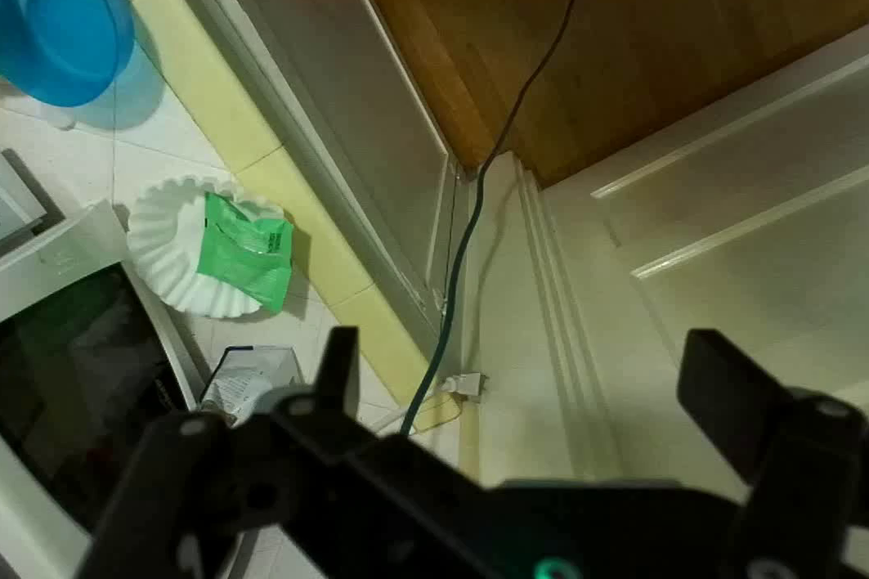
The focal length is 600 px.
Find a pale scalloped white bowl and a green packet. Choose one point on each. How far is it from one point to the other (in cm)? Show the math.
Pale scalloped white bowl: pixel (161, 248), depth ~ 56.1 cm
Green packet: pixel (245, 251), depth ~ 54.1 cm
Offset across the image ~ 8.4 cm
Depth offset = 56.1 - 54.1 = 2.0 cm
Straight-line distance = sqrt(offset across the image**2 + depth offset**2) = sqrt(8.4**2 + 2.0**2) = 8.6 cm
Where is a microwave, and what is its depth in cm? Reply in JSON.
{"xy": [58, 383], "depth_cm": 48.0}
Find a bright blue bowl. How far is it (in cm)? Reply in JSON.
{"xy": [61, 47], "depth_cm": 50.3}
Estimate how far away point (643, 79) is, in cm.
131.7
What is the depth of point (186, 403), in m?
0.60
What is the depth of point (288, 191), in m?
0.54
